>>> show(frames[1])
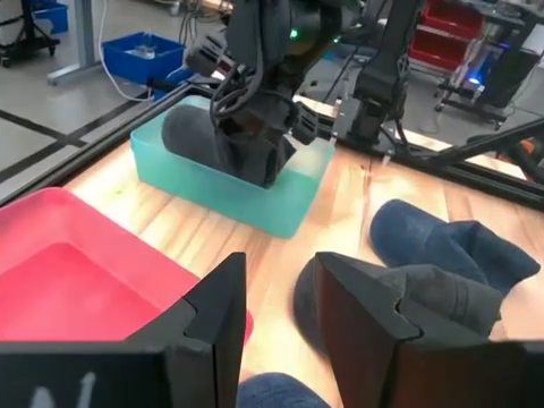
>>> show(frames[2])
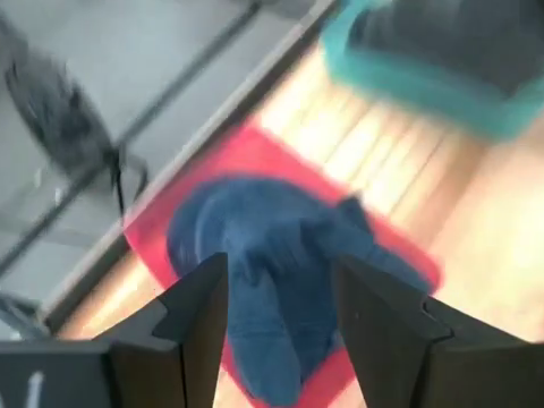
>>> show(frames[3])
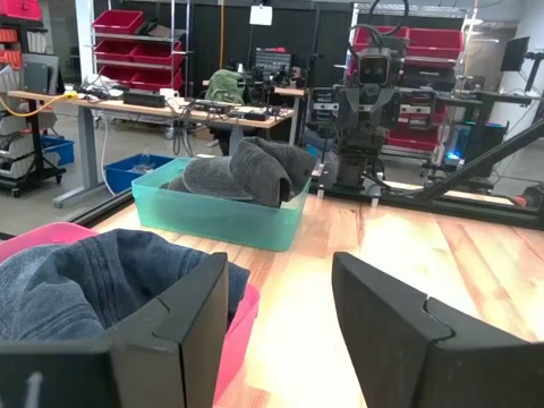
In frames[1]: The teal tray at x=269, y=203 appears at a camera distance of 45.4 cm.
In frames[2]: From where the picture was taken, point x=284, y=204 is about 33.4 cm away.
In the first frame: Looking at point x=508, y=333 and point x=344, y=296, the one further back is point x=508, y=333.
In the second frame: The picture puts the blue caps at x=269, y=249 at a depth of 28.0 cm.
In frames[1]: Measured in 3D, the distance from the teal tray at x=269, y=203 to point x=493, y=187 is 49.1 cm.
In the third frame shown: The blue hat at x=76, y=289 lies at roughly 21.4 cm from the camera.
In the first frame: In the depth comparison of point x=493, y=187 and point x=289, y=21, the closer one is point x=289, y=21.
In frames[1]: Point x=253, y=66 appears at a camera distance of 33.6 cm.
